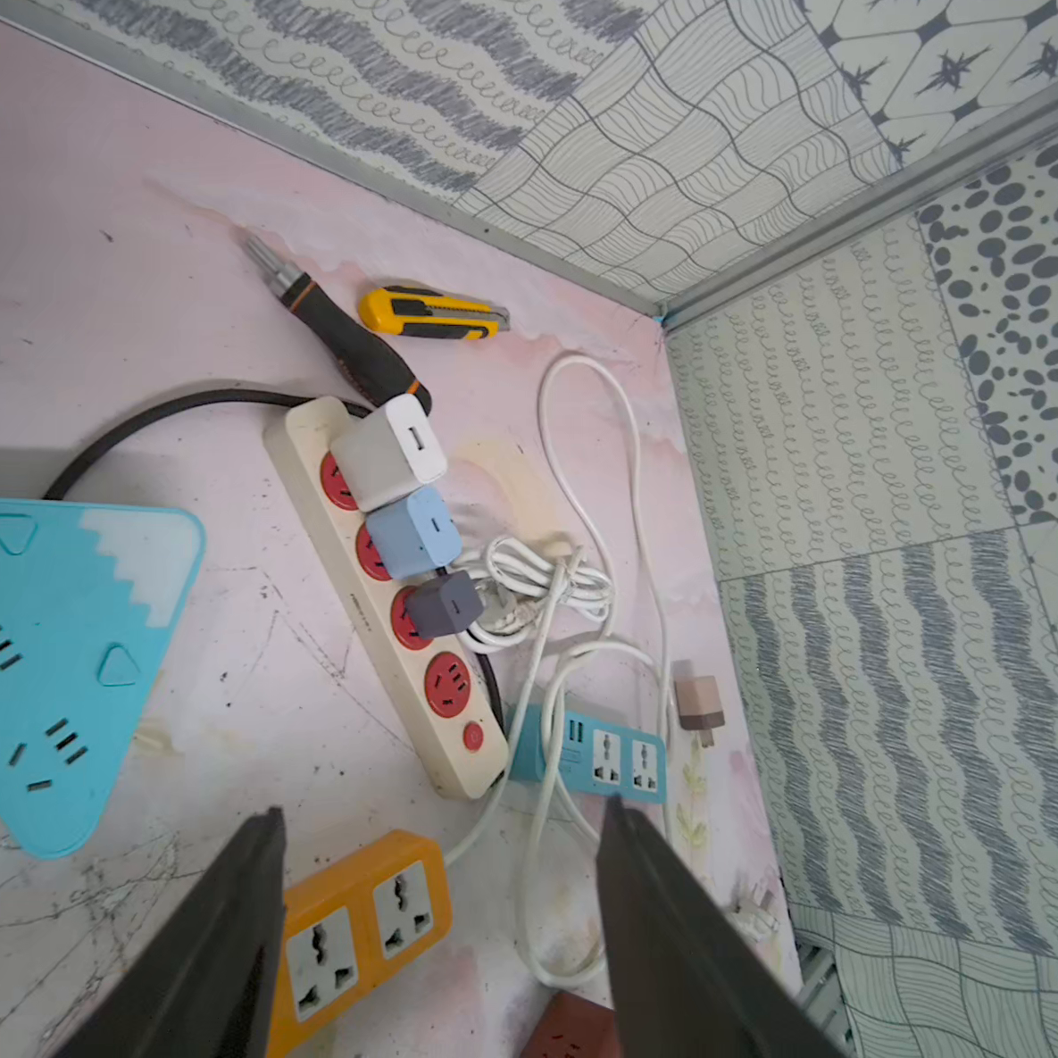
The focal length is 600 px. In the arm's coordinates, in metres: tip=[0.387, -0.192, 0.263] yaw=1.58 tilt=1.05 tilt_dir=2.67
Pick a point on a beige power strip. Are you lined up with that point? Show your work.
Beige power strip: at (389, 626)
Spot straight below the gripper: (108, 809)
Gap right in the picture ≈ 0.128 m
Gap up in the picture ≈ 0.091 m
Picture right, in the arm's axes = (cos(yaw), sin(yaw)) = (cos(1.58), sin(1.58)) = (-0.009, 1.000)
Picture up, in the arm's axes = (-sin(yaw), cos(yaw)) = (-1.000, -0.009)
Move = gap right · picture right + gap up · picture up = 0.128 · (-0.009, 1.000) + 0.091 · (-1.000, -0.009) = (-0.092, 0.127) m
New position = tip + move = (0.387, -0.192) + (-0.092, 0.127) = (0.295, -0.065) m
Length of the move = √((-0.092)² + 0.127²) = 0.157 m
Lined up (within 0.02 m)? 0.157 ≥ 0.02, so no
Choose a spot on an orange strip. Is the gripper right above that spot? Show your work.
Orange strip: at (358, 922)
Spot straight below the gripper: (108, 809)
Gap right in the picture ≈ 0.120 m
Gap up in the picture ≈ -0.051 m
Picture right, in the arm's axes = (cos(yaw), sin(yaw)) = (cos(1.58), sin(1.58)) = (-0.009, 1.000)
Picture up, in the arm's axes = (-sin(yaw), cos(yaw)) = (-1.000, -0.009)
Move = gap right · picture right + gap up · picture up = 0.120 · (-0.009, 1.000) + (-0.051) · (-1.000, -0.009) = (0.050, 0.120) m
New position = tip + move = (0.387, -0.192) + (0.050, 0.120) = (0.437, -0.072) m
Length of the move = √(0.050² + 0.120²) = 0.130 m
Lined up (within 0.02 m)? 0.130 ≥ 0.02, so no
